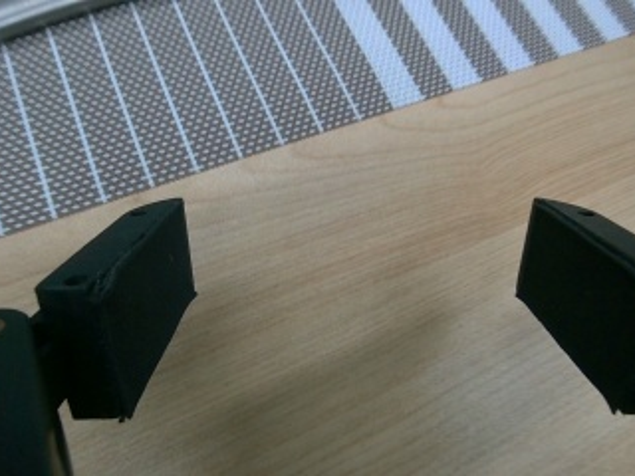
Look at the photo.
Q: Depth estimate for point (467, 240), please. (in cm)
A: The depth is 12.7 cm.
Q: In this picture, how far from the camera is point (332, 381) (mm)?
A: 111 mm or so.
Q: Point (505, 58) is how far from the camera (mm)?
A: Roughly 149 mm.
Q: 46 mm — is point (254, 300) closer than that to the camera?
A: no
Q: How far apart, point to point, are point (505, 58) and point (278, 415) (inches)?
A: My estimate is 5.4 in.
